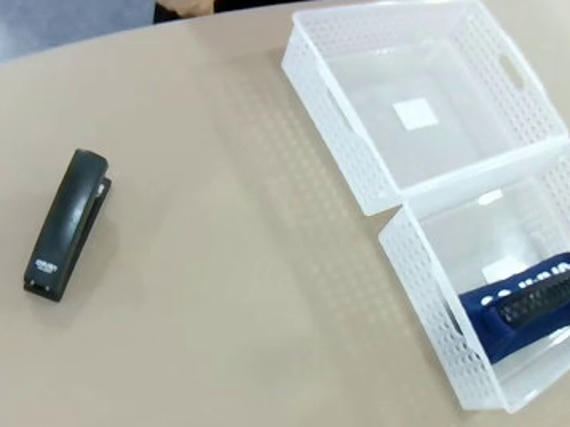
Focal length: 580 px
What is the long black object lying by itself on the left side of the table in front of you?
It is a stapler.
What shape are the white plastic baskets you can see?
Rectangular
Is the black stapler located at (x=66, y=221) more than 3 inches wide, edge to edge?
no
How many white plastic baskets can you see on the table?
There are two white plastic baskets.
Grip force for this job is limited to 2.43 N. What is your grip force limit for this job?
2.43 N
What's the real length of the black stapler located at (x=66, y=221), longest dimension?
4.7 inches
